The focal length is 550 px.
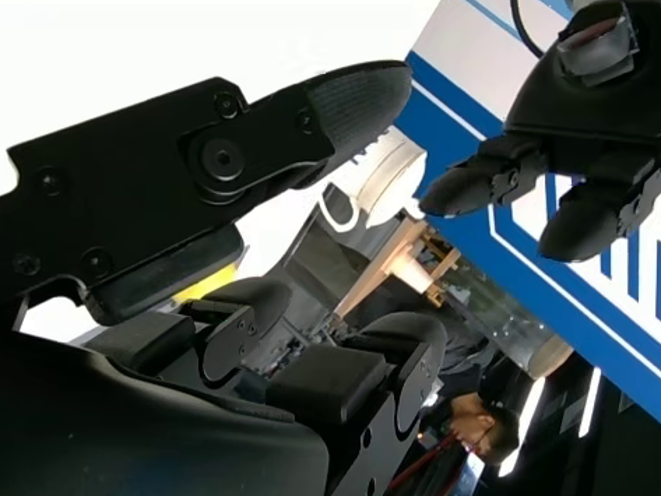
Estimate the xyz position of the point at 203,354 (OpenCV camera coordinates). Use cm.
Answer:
(-2.9, 2.4, 12.3)

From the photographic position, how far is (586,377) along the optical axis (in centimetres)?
375.6

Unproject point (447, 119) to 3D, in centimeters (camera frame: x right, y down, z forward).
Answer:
(23.7, -25.9, 113.1)

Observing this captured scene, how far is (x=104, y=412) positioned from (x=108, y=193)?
30 mm

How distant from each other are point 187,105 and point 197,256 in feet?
0.073

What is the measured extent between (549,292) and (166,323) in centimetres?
108.2

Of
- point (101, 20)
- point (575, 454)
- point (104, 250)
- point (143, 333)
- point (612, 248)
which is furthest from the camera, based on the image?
point (575, 454)

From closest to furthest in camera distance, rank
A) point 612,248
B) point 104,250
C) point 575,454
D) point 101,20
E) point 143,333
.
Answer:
point 104,250
point 143,333
point 101,20
point 612,248
point 575,454

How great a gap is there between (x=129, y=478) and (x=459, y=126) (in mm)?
1132

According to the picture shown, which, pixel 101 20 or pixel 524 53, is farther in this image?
pixel 524 53

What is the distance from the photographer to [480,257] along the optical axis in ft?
3.846

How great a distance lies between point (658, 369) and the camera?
997 millimetres

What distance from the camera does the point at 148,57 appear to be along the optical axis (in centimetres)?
31.3

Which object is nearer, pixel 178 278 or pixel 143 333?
pixel 178 278

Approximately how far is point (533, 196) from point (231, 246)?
1.050 metres

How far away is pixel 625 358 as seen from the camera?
40.47 inches

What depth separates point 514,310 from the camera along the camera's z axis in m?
1.371

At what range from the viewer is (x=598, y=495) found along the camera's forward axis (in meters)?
2.810

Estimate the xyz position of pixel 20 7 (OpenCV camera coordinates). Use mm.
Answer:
(-127, -98, 228)

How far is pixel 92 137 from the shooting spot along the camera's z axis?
7.4 cm

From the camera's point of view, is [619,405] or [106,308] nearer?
[106,308]

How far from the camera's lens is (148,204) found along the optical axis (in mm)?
78

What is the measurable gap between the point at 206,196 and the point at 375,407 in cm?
6.2
